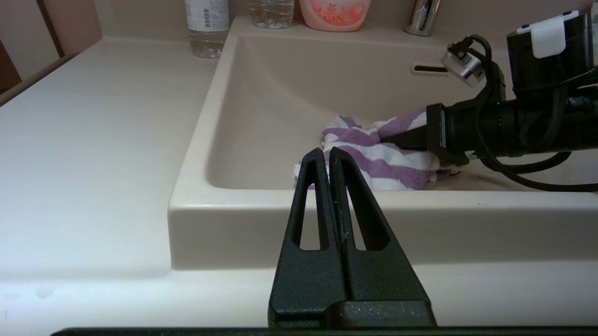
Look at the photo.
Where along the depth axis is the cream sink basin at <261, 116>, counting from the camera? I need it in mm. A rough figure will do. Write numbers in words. three hundred fifty-nine millimetres
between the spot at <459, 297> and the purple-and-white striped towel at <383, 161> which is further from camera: the purple-and-white striped towel at <383, 161>
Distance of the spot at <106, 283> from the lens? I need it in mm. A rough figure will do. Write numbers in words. one hundred eighty-three millimetres
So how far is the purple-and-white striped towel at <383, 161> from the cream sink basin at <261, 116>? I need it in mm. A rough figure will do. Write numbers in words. one hundred forty-eight millimetres
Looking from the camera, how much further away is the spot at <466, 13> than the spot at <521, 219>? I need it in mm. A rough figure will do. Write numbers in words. three hundred thirty-one millimetres
